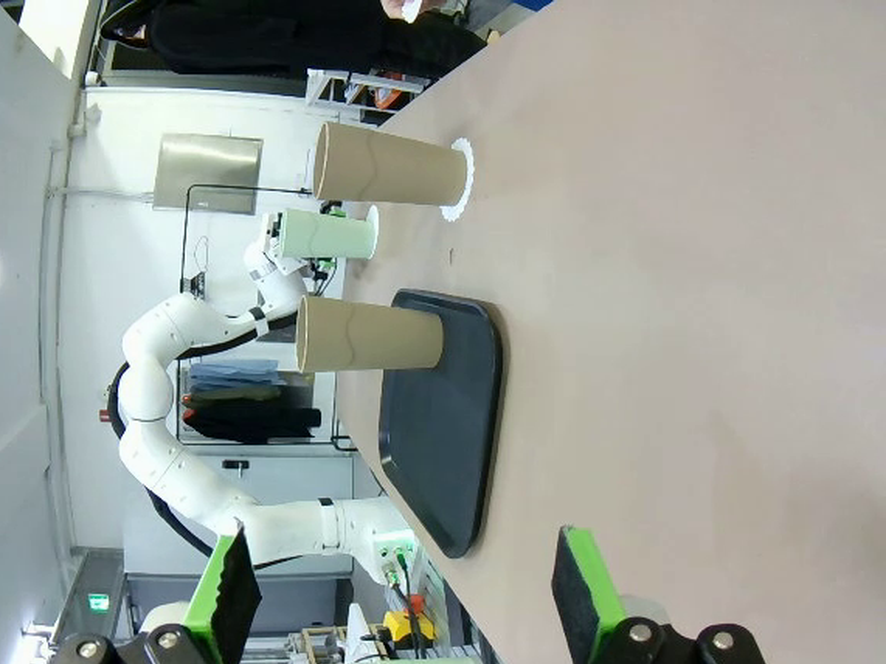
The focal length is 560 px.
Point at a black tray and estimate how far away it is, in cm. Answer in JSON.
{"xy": [436, 411], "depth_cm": 63.8}
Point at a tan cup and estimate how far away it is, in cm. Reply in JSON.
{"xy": [360, 163], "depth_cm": 53.3}
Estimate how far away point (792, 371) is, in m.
0.216
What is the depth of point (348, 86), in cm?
311.0
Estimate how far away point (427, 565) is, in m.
1.051
